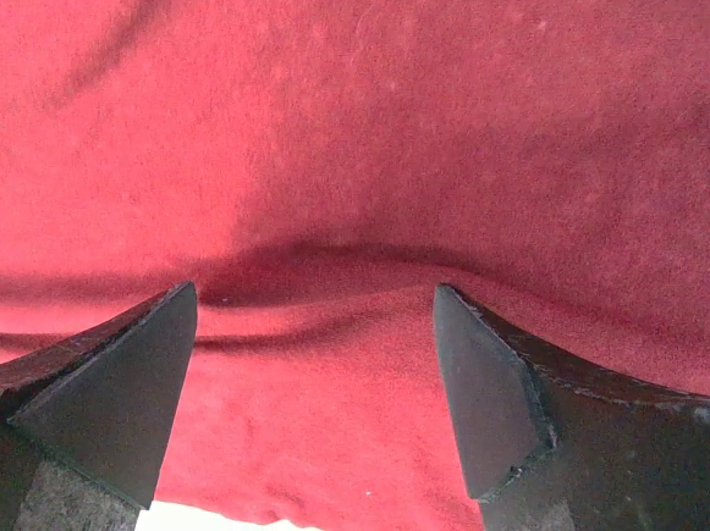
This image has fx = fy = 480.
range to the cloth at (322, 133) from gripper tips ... 2 in
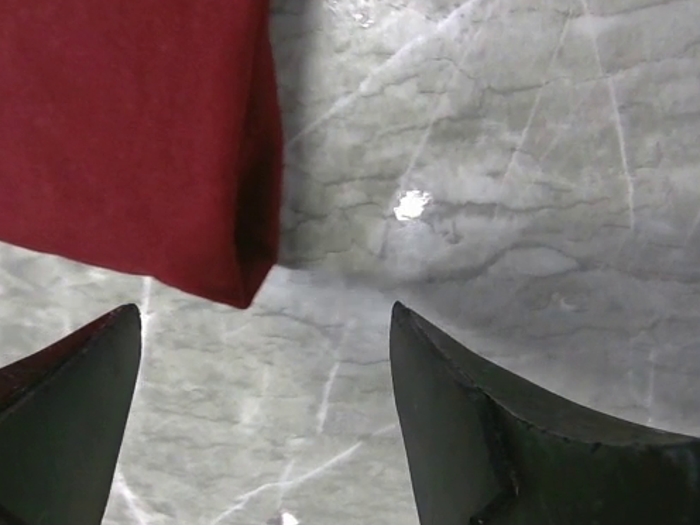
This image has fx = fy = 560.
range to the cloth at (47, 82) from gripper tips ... 4 in
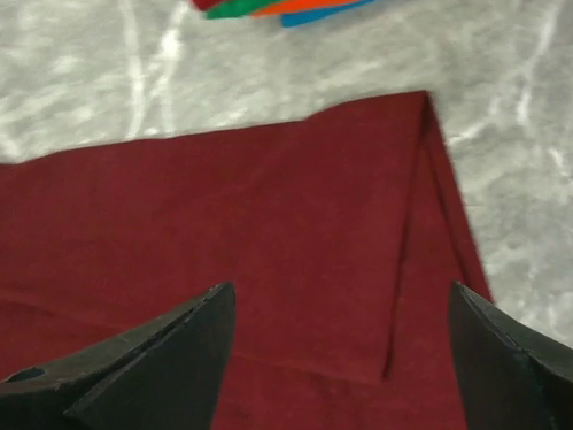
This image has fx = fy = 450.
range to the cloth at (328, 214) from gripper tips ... 5 in
